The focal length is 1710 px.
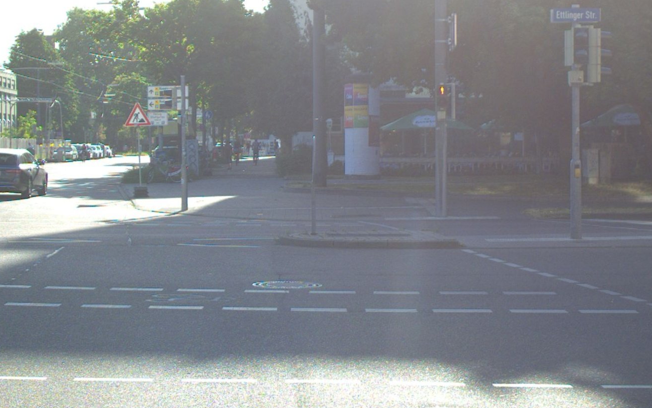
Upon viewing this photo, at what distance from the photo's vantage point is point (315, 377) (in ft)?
39.1

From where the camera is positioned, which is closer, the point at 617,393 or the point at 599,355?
the point at 617,393

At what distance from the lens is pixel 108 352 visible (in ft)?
42.6

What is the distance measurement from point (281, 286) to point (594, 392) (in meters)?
7.78

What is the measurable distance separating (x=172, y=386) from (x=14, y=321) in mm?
4141

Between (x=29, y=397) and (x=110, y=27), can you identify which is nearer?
(x=29, y=397)

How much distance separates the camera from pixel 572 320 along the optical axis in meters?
15.8

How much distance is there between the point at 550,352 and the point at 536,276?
6725mm

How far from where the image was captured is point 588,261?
2214 centimetres

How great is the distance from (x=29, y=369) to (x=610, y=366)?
13.9 feet

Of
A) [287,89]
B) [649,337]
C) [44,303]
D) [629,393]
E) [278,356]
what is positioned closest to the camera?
[629,393]

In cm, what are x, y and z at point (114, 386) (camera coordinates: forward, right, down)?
(1124, -139, 119)

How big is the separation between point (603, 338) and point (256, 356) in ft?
10.8

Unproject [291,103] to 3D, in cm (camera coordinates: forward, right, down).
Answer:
(7214, -145, -421)

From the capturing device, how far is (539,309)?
55.1 ft

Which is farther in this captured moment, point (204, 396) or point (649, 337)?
point (649, 337)

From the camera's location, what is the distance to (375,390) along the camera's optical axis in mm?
11273

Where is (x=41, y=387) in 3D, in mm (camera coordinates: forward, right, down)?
(11079, -1848, 1181)

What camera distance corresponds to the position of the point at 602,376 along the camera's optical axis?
1220 cm

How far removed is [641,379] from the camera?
12037 mm

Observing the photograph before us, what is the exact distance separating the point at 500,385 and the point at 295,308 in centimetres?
523

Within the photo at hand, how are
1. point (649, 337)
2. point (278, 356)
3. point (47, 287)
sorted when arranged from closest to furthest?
point (278, 356)
point (649, 337)
point (47, 287)

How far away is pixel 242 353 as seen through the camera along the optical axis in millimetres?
13085
